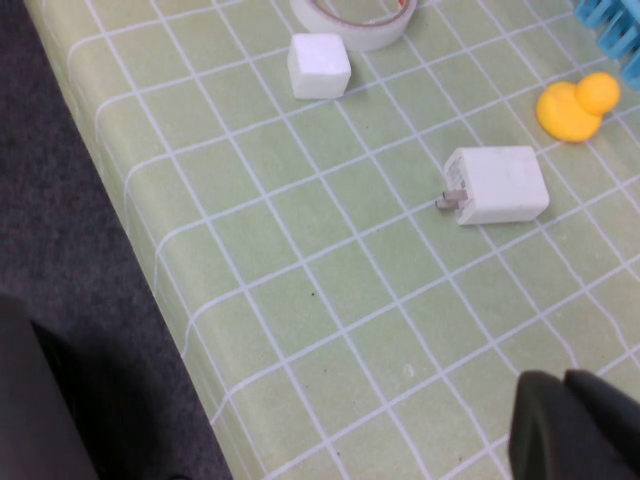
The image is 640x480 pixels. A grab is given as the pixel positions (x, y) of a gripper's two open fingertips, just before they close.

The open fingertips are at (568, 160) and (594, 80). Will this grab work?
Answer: Yes

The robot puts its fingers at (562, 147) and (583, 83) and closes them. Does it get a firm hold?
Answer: Yes

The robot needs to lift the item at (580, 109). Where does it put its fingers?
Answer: [[544, 69], [597, 155]]

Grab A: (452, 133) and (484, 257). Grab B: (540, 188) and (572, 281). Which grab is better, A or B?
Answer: A

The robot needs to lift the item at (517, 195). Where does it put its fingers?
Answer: [[479, 145], [502, 241]]

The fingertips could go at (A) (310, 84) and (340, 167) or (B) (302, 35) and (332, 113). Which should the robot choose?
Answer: B

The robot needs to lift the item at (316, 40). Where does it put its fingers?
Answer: [[273, 75], [355, 71]]

